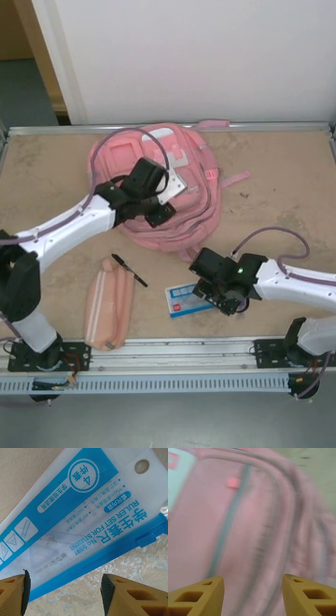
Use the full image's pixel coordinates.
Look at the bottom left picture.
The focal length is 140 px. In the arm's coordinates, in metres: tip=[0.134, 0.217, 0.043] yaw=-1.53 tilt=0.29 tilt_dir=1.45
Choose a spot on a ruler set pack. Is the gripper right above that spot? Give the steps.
Ruler set pack: at (69, 518)
Where the gripper would land: (75, 557)
Error right in the picture: about -0.006 m
Error up in the picture: about 0.035 m
Picture right, in the arm's axes = (cos(yaw), sin(yaw)) = (cos(-1.53), sin(-1.53)) = (0.041, -0.999)
Picture up, in the arm's axes = (-sin(yaw), cos(yaw)) = (0.999, 0.041)
Move = error right * picture right + error up * picture up = -0.006 * (0.041, -0.999) + 0.035 * (0.999, 0.041) = (0.035, 0.007) m
New position = tip + move = (0.134, 0.217) + (0.035, 0.007) = (0.169, 0.224) m
Distance to move = sqrt(0.035^2 + 0.007^2) = 0.036 m
Lined up (within 0.02 m)? 0.036 >= 0.02, so no
